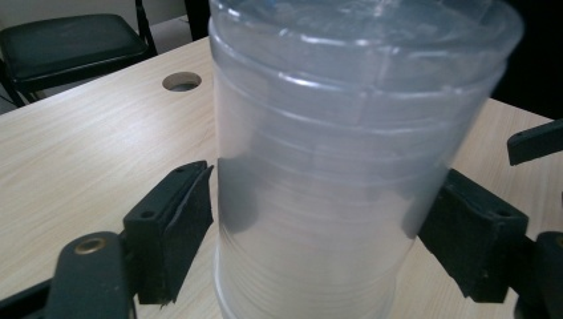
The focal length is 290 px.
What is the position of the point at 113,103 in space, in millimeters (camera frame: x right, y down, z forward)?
(-198, -67, 337)

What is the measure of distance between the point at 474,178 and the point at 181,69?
37.8cm

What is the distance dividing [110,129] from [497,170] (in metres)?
0.404

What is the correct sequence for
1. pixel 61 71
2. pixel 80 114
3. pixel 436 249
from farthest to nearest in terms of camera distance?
pixel 61 71 > pixel 80 114 > pixel 436 249

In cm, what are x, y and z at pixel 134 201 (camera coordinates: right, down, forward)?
(-12.4, 3.5, 24.3)

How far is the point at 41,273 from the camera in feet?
0.648

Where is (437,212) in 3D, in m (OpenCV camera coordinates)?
(0.046, 0.015, 0.084)

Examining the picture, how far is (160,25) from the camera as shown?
66.27 inches

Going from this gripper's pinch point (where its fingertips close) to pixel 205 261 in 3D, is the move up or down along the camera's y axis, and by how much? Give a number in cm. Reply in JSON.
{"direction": "down", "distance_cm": 6.7}

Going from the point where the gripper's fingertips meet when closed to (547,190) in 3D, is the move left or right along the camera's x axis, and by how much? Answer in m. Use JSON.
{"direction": "right", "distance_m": 0.246}

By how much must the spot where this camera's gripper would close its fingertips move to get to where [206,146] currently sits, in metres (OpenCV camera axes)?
(-0.086, -0.021, 0.180)

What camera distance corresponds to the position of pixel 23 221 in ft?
0.735

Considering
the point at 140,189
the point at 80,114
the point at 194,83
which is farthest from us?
the point at 194,83

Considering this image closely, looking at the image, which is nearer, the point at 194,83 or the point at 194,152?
the point at 194,152

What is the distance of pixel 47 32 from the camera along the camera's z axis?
3.094ft

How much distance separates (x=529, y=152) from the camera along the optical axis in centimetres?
21.2

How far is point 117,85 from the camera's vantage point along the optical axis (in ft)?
1.187

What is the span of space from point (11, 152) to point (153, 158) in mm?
136

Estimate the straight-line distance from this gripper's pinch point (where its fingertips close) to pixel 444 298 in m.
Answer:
0.163

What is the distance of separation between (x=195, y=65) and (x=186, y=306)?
32.3cm

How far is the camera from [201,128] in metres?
0.314

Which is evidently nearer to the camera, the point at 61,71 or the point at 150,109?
the point at 150,109

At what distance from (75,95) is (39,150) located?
97 millimetres

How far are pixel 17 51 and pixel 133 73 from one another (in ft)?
2.562

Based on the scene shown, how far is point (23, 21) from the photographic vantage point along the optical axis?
1055 mm

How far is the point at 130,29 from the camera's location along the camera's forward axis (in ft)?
3.313

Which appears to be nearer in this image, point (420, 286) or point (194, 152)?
point (420, 286)
